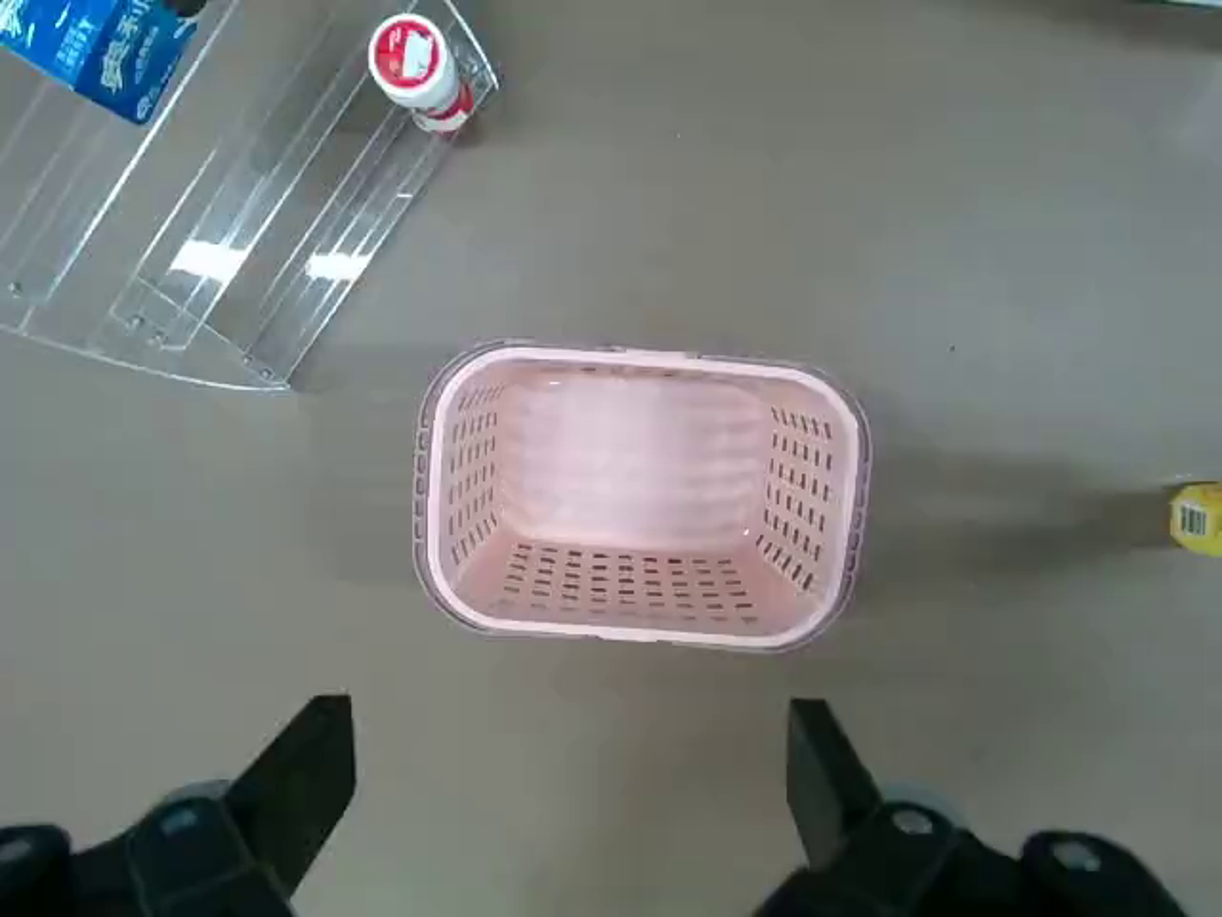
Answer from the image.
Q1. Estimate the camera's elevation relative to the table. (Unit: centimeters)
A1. It's 65.9 centimeters up.

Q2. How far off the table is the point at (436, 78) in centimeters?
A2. It's 11.4 centimeters up.

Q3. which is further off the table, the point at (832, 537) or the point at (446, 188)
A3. It's the point at (832, 537).

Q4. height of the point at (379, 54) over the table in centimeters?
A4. It's 11.4 centimeters up.

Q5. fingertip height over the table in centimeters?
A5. The drop is 51.3 centimeters.

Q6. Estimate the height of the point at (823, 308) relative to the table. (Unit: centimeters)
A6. It's 0.0 centimeters up.

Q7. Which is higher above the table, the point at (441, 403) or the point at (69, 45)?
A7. The point at (69, 45) is higher.

